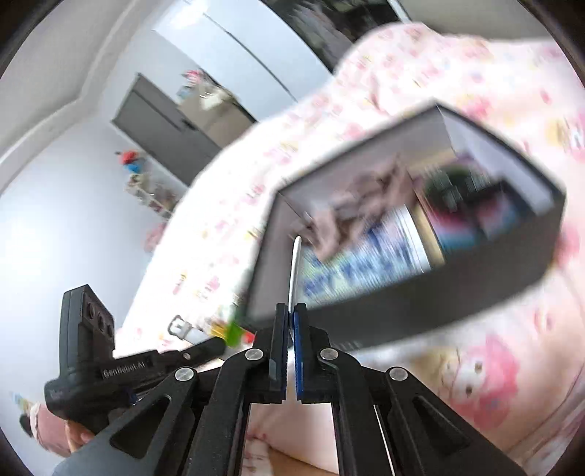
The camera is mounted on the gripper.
* **point (95,232) distance to camera:** 65.5 inches
* **point (411,385) distance to camera:** 2.3 inches
* **point (186,130) distance to camera:** 84.2 inches
